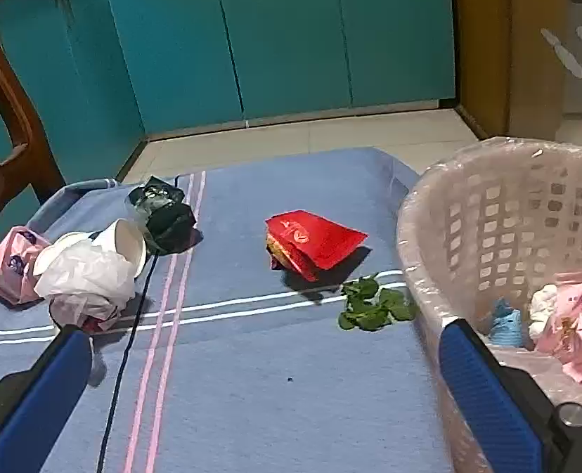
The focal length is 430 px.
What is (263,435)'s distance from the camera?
0.754 ft

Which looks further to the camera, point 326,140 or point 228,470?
point 326,140

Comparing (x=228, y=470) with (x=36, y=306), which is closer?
(x=228, y=470)

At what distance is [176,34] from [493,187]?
1.39 meters

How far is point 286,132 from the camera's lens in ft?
5.19

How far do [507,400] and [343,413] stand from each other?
17.3cm

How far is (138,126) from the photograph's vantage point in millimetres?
1588

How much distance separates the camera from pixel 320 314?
300 millimetres

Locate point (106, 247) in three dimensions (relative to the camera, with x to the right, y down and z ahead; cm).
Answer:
(-14.4, 1.0, 31.8)

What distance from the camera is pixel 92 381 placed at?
0.902ft

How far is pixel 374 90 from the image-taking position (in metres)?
1.53

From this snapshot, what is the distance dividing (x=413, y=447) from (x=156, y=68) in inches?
62.45

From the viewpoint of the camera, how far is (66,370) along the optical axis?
9.1 cm

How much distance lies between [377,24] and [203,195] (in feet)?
4.03

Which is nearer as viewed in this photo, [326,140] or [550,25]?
[550,25]

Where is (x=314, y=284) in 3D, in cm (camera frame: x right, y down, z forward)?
(1.8, 3.7, 32.5)

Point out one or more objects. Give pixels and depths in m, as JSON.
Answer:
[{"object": "red packet", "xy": [313, 242], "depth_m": 0.313}, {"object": "dark crumpled bag", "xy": [165, 210], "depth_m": 0.369}, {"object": "pink wrapper", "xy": [6, 266], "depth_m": 0.327}, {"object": "white paper cup", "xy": [124, 242], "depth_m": 0.342}, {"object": "blue cloth", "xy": [275, 417], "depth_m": 0.239}]

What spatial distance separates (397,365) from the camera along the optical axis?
0.26m
